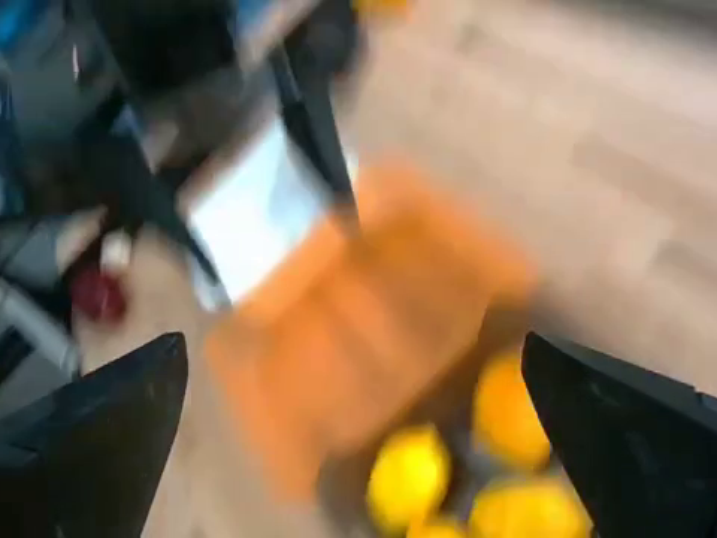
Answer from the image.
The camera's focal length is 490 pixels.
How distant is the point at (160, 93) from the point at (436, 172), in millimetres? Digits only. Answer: 326
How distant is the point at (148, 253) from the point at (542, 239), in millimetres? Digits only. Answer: 528
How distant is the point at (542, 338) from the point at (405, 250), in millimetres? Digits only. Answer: 370
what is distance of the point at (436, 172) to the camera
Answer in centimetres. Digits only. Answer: 49.5
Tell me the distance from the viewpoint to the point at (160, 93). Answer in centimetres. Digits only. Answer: 21.8
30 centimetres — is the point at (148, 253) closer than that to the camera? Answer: Nope
